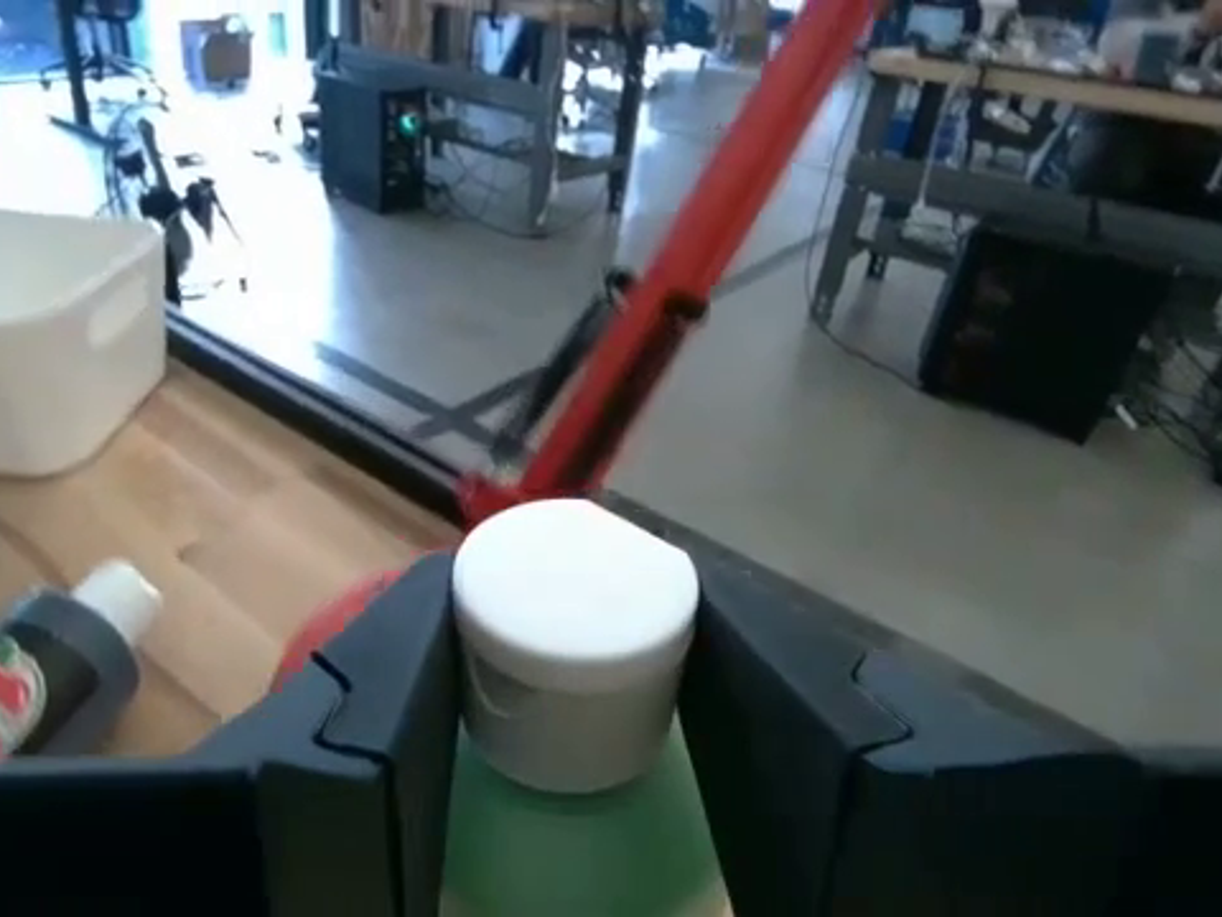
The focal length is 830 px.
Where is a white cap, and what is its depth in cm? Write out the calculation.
Position in the image: (576, 607)
Opposite edges: (576, 500), (576, 793)
Apparent size = 793 − 500 = 293 px
Actual size ≈ 3.3 cm
Depth = focal length × actual size / apparent size = 830 × 3.3 / 293 = 9.3 cm
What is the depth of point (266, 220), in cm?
326.7
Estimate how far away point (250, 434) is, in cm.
42.3
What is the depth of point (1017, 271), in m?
2.118
